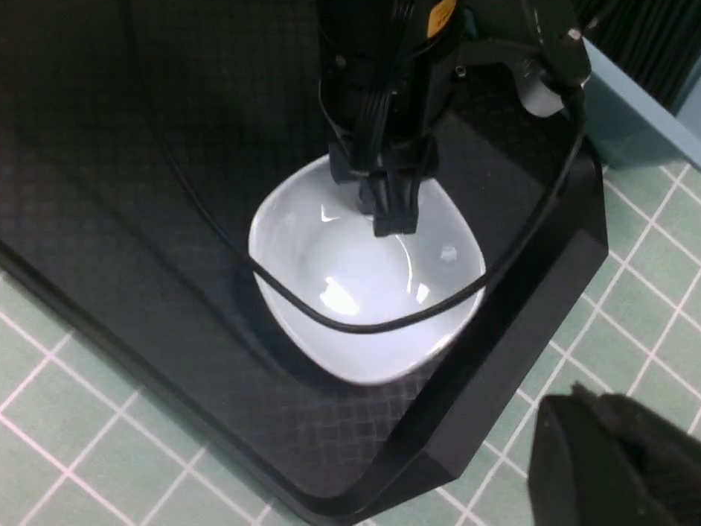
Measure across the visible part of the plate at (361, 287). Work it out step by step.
Real size ≈ 13.2 cm
Opposite edges: (302, 168), (430, 358)
Size in the image = sqrt((430 - 302)^2 + (358 - 168)^2) = 229 px
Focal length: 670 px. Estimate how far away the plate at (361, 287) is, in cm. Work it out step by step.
Depth = focal length * real size / size in the image = 670 * 13.2 / 229 = 38.6 cm
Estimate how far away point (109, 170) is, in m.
0.387
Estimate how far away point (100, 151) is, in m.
0.388
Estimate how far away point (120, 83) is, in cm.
39.9
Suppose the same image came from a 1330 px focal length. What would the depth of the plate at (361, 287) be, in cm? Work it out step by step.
Depth = focal length * real size / size in the image = 1330 * 13.2 / 229 = 76.7 cm
